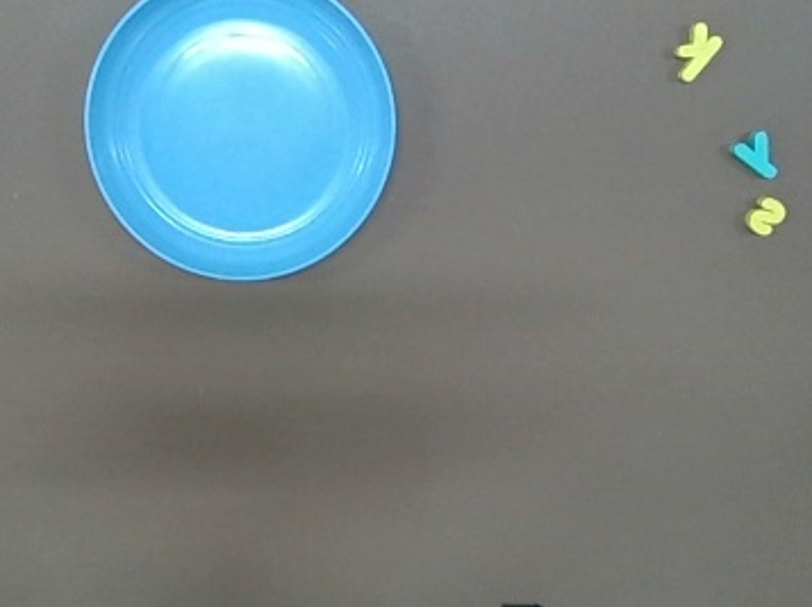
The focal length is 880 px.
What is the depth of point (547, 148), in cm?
58.6
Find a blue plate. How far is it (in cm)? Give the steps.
Location: (237, 110)
Edge pixels: (130, 12), (351, 232)
Size in pixels = sqrt((351 - 130)^2 + (232 - 12)^2) = 312 px
Physical size: about 19.6 cm
Distance from the camera = focal length * physical size / size in pixels = 880 * 19.6 / 312 = 55.3 cm
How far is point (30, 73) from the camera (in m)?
0.574
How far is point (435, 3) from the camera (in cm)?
56.4
